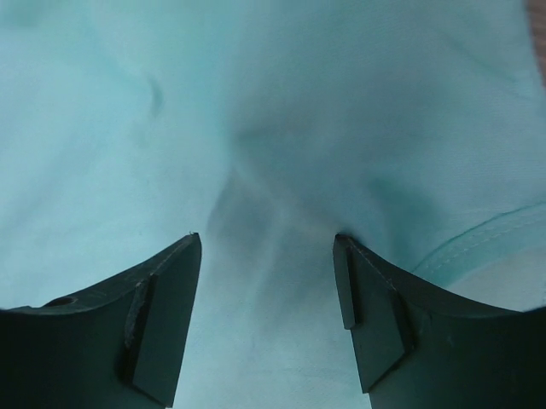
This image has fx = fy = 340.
Find the distance between the cloth seen at [268, 127] and the camera. Roughly is fine.
142 mm
is it lined up with the cloth seen at [268, 127] within 20 mm or not
No
